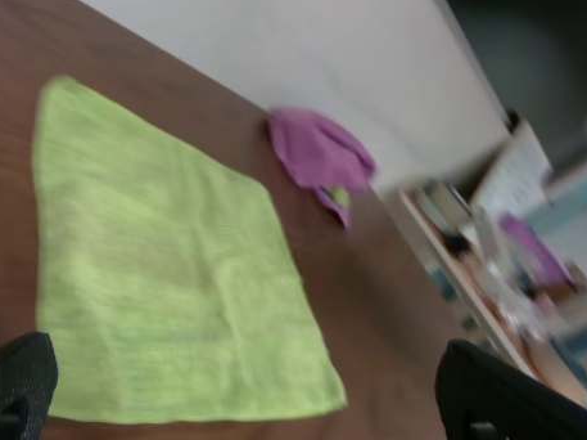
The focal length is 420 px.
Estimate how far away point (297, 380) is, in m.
0.363
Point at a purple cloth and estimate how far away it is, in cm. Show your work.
Pixel: (324, 156)
Edge pixels: (271, 112), (360, 190)
Size in pixels = √((360 - 271)² + (190 - 112)²) = 118 px
True size ≈ 20.8 cm
Depth = focal length · true size / size in pixels = 420 · 20.8 / 118 = 74.0 cm
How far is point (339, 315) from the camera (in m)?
0.505
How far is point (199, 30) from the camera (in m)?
0.652
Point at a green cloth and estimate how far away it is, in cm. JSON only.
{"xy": [176, 318], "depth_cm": 30.8}
